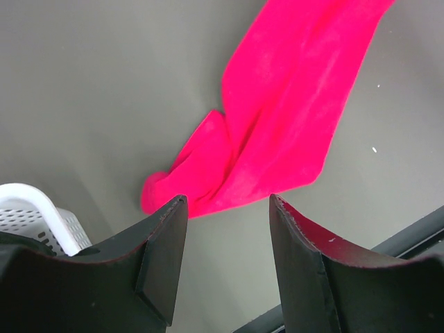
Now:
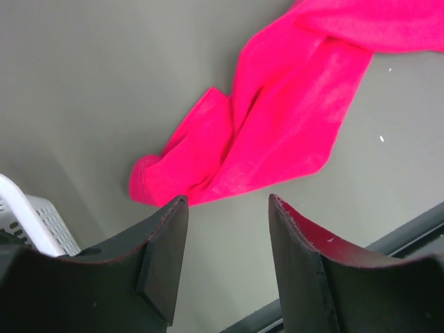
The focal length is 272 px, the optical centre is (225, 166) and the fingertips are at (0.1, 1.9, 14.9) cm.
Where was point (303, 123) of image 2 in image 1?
[297, 137]
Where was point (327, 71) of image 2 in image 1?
[317, 88]
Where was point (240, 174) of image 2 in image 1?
[242, 186]
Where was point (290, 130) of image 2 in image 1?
[286, 144]
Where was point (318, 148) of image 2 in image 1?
[312, 160]
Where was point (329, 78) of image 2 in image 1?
[319, 96]
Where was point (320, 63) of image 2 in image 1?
[310, 81]
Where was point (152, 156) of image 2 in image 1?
[161, 172]
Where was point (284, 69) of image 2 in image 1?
[277, 88]
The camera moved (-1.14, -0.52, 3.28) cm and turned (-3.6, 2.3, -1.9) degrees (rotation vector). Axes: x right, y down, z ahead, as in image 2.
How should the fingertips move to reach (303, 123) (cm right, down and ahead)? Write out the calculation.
Match in image 1: (297, 137)
Lens distortion: small
With the camera's turn undone = (297, 137) rotated by (3.6, -2.3, 1.9) degrees = (287, 122)
Shift in x = 287 − 303 = -16 px
Pixels from centre = 287 − 225 = 62 px
Depth = (focal length × move right − pixels from centre × move ahead) / shift = (272 × (-1.14) − 62 × 3.28) / (-16) = (-310.08 − 203.36) / (-16) = -513.44 / (-16) = 32.1 cm
Right of the camera = (x − centre x) × depth / focal length = (303 − 225) × 32.1 / 272 = 9.2 cm
Down from the camera = (y − centre y) × depth / focal length = (123 − 166) × 32.1 / 272 = -5.1 cm
From the fingertips = (right, down, depth) − fingertips = (9.2, -5.1, 32.1) − (0.1, 1.9, 14.9) = (9.1, -7.0, 17.2) cm
Would the fingertips close on that exact spot? no
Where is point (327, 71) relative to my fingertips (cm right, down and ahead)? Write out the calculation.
Match in image 1: (317, 88)
Lens distortion: small
With the camera's turn undone = (317, 88) rotated by (3.6, -2.3, 1.9) degrees = (309, 73)
Shift in x = 309 − 327 = -18 px
Pixels from centre = 309 − 225 = 84 px
Depth = (focal length × move right − pixels from centre × move ahead) / shift = (272 × (-1.14) − 84 × 3.28) / (-18) = (-310.08 − 275.52) / (-18) = -585.6 / (-18) = 32.5 cm
Right of the camera ≈ 12.4 cm
Down from the camera ≈ -11.6 cm
From the fingertips = (right, down, depth) − fingertips = (12.4, -11.6, 32.5) − (0.1, 1.9, 14.9) = (12.3, -13.5, 17.6) cm
Would the fingertips close on that exact spot? no
